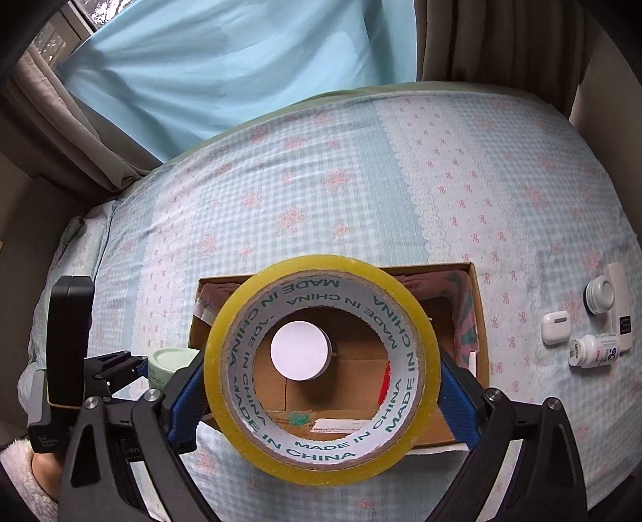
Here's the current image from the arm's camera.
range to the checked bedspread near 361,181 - 394 mm
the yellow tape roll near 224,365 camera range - 87 mm
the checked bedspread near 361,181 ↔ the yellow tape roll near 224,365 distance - 379 mm
